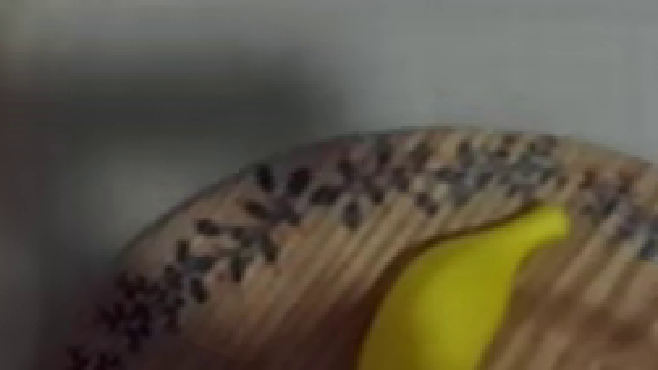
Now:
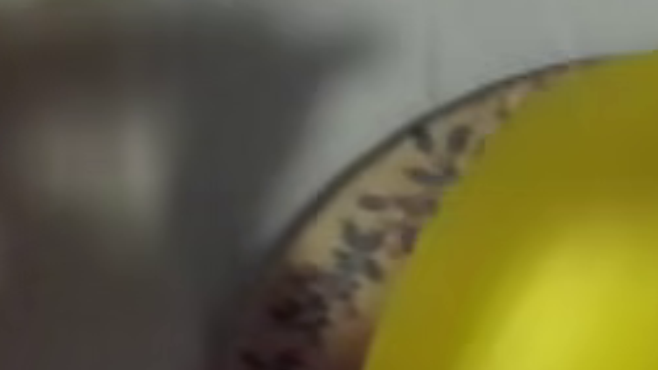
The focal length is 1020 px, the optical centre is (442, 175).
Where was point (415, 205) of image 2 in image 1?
[248, 237]
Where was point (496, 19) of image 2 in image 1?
[361, 78]
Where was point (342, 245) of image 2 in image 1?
[174, 262]
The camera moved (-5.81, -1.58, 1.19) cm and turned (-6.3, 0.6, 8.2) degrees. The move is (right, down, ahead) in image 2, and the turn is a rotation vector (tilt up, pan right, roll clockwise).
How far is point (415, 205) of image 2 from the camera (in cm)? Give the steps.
Match in image 1: (248, 237)
Lens distortion: small
Corrected for the turn = (248, 237) rotated by (6.3, -0.6, -8.2) degrees = (240, 153)
Parallax in x = 240 - 415 = -175 px
Pixels from centre = 240 - 442 = -202 px
Depth = (focal length · move right - pixels from centre · move ahead) / parallax = (1020 · (-5.81) - (-202) · 1.19) / (-175) = (-5926.2 - (-240.38)) / (-175) = -5685.82 / (-175) = 32.5 cm
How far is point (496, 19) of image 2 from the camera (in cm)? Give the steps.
Match in image 1: (361, 78)
Lens distortion: small
Corrected for the turn = (361, 78) rotated by (6.3, -0.6, -8.2) degrees = (328, -23)
Parallax in x = 328 - 496 = -168 px
Pixels from centre = 328 - 442 = -114 px
Depth = (focal length · move right - pixels from centre · move ahead) / parallax = (1020 · (-5.81) - (-114) · 1.19) / (-168) = (-5926.2 - (-135.66)) / (-168) = -5790.54 / (-168) = 34.5 cm
